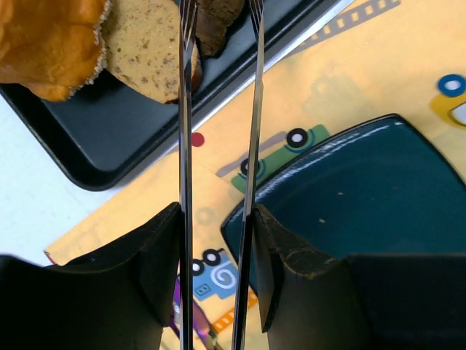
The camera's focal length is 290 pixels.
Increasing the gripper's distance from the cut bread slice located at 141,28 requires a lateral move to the right.
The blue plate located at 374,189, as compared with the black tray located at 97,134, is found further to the right in the image.
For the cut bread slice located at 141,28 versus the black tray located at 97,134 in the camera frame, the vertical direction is up.
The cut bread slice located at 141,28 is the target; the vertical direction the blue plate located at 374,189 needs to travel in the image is up.
